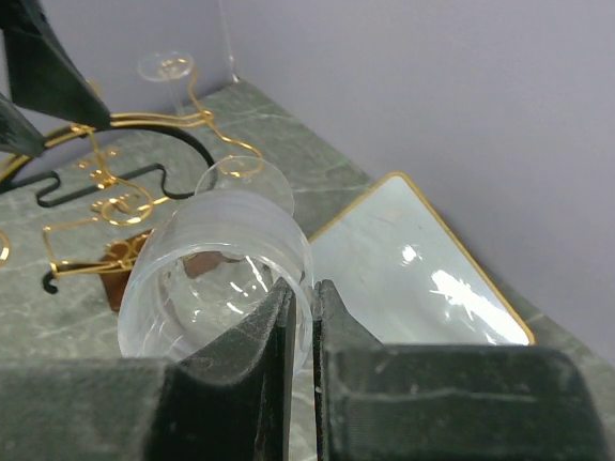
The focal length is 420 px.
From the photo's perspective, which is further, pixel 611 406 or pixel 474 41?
pixel 611 406

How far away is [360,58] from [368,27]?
5.3 centimetres

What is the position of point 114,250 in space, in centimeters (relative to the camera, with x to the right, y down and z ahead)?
(-30.6, 3.2, 67.8)

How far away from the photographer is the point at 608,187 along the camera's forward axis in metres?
0.442

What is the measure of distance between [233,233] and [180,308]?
0.045 m

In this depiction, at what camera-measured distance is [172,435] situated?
3.1 centimetres

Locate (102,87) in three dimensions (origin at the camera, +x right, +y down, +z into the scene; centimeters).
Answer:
(-38.6, -26.9, 80.4)

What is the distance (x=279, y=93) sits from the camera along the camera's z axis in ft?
2.895

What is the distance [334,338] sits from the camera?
87mm

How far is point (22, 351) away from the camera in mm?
601

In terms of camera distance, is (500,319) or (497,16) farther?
(500,319)

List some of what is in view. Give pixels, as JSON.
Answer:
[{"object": "bowl", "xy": [215, 265]}]

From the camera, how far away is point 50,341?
60.9cm

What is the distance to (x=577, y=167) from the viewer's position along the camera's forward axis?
0.459 m

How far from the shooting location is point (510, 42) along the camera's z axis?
0.443 metres

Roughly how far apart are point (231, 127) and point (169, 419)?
34.69 inches

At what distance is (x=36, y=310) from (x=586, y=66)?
0.769 metres

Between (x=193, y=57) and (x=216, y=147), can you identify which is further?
(x=193, y=57)
